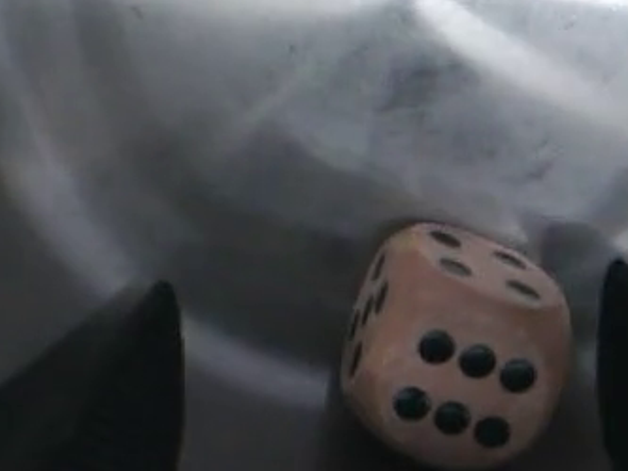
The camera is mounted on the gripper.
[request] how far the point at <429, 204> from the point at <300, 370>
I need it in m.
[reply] 0.037 m
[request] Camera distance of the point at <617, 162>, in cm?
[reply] 16.2 cm
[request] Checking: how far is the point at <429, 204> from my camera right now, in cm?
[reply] 16.5 cm
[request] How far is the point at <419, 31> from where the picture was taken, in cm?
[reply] 15.7 cm
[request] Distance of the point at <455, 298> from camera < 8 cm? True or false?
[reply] false
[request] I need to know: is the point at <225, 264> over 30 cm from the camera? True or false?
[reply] false
